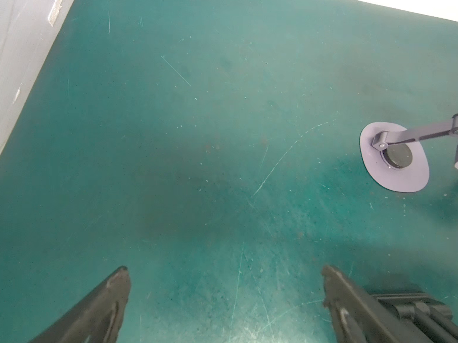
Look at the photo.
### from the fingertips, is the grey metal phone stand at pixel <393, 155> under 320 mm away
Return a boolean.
True

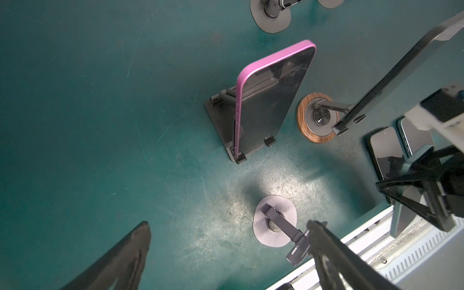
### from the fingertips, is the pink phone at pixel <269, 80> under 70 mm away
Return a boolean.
False

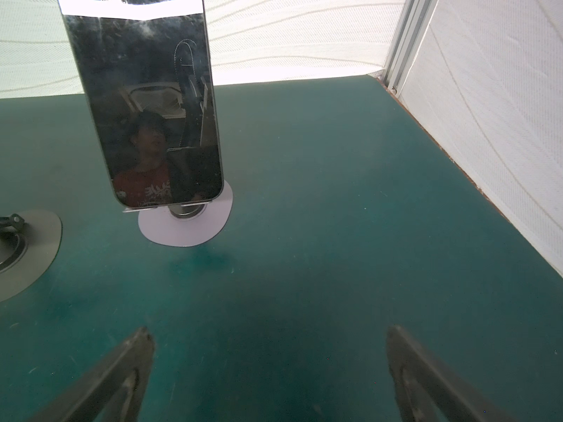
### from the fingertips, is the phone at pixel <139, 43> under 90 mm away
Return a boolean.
False

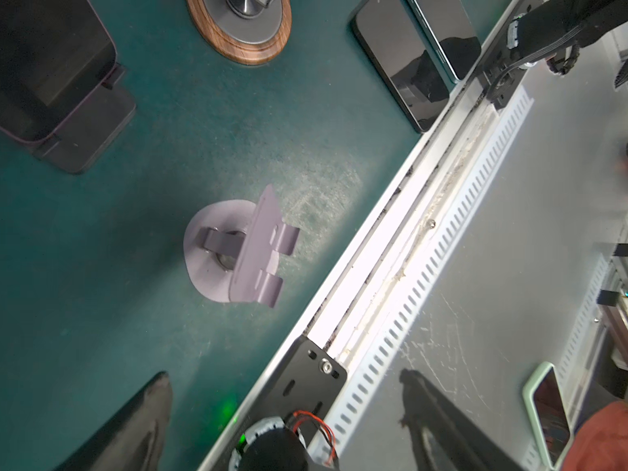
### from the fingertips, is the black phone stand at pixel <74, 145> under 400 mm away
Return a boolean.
True

